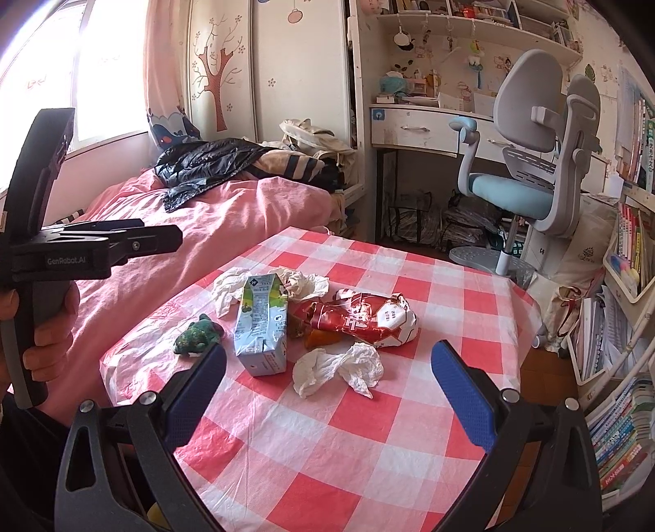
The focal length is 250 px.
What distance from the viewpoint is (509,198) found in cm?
52.0

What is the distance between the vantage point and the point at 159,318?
0.320 m

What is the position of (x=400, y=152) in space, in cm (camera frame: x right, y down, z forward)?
(48.4, -80.6, 147.1)

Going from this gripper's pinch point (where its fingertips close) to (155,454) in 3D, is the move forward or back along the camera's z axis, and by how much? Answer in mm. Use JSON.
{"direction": "back", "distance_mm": 89}

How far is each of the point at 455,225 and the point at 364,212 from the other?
538 mm

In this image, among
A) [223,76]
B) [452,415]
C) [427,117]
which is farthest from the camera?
[223,76]

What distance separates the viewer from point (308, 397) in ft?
0.759

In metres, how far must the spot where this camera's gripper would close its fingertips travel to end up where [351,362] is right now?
0.137

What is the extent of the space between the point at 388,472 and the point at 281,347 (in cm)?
15.9

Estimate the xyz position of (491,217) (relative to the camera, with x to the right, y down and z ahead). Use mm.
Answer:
(982, -342, 1252)

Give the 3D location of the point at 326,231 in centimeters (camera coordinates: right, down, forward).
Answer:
(-0.1, -11.4, 64.8)

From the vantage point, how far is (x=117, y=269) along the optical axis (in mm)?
353

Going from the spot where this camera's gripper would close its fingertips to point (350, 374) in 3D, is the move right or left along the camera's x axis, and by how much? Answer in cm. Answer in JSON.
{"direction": "right", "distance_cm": 2.3}

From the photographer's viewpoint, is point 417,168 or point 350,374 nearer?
point 350,374

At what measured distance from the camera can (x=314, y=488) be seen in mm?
149

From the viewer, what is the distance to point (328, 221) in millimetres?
742

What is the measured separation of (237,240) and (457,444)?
0.514 m

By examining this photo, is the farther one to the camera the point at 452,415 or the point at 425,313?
the point at 425,313

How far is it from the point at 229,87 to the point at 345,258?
1434mm

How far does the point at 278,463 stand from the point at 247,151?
0.913 meters

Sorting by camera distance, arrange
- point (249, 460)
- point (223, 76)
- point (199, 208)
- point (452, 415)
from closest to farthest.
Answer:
point (249, 460)
point (452, 415)
point (199, 208)
point (223, 76)

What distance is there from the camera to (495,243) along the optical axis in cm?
123.6

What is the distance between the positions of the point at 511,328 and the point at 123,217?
1076 mm

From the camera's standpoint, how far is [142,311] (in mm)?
329

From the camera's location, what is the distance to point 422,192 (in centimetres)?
152.5

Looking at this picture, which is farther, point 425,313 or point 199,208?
point 199,208

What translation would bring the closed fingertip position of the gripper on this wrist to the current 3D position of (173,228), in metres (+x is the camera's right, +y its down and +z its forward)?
(-0.101, -0.067, 0.012)
